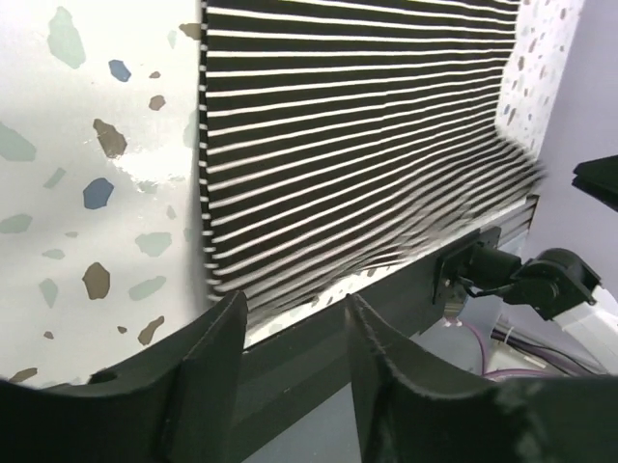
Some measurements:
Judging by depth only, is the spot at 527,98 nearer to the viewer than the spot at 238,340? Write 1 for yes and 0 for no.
0

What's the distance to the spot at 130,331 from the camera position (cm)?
21.0 cm

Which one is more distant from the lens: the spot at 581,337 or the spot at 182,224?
The spot at 581,337

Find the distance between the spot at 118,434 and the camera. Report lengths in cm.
5.2 cm

